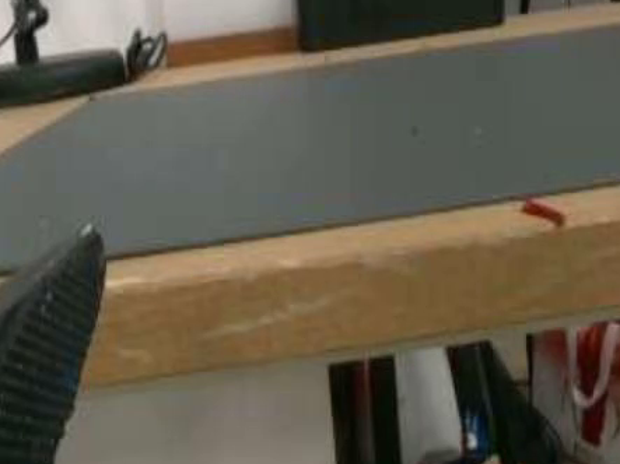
Prompt: Which of these two is further from the camera: the point at (172, 345), the point at (584, 436)?
Response: point at (584, 436)

Prompt: Which of these two is further from the camera: the point at (137, 178), the point at (410, 60)?
Response: point at (410, 60)

Prompt: Which of these two is further from the camera: the point at (375, 192), the point at (378, 305)?
Response: point at (375, 192)

Prompt: Please tell me the depth of the point at (86, 197) as seen from the camera. Answer in cm.
Response: 30.4

Prompt: How far is the point at (86, 197) from the point at (584, 436), in cm?
Response: 127.8

Prompt: What's the 3D distance the point at (137, 178) to the point at (375, 192), in cm?
Response: 12.3

